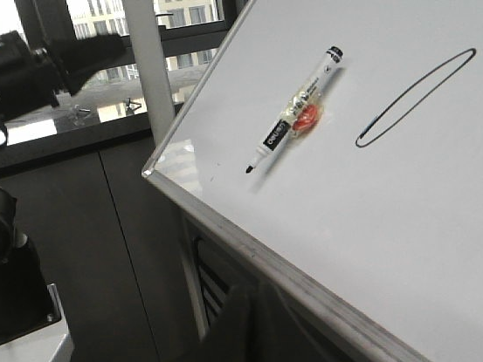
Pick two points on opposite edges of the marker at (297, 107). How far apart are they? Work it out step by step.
Actual span ≈ 13.7 cm
Edge pixels: (248, 173), (340, 51)
Span in the image = √((340 - 248)² + (173 - 51)²) = 153 px
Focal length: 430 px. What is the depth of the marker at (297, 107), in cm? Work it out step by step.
Distance = focal length · actual span / span in the image = 430 · 13.7 / 153 = 38.5 cm
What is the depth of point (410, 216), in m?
0.282
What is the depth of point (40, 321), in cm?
47.9
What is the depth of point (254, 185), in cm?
41.8
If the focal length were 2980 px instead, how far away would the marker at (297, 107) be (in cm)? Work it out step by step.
Distance = focal length · actual span / span in the image = 2980 · 13.7 / 153 = 266.8 cm
